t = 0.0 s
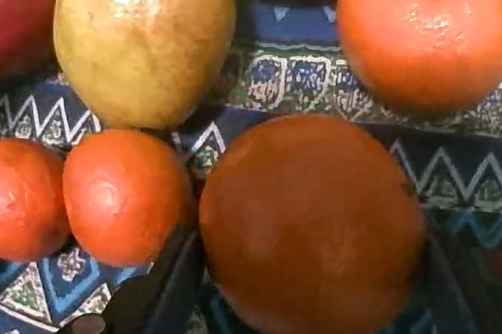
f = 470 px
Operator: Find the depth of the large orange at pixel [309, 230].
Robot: Roughly 10.1 centimeters
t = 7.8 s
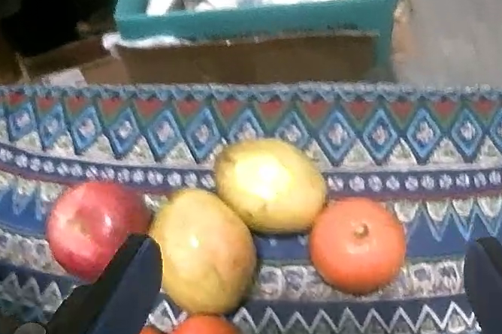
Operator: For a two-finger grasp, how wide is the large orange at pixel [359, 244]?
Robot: Roughly 6.2 centimeters
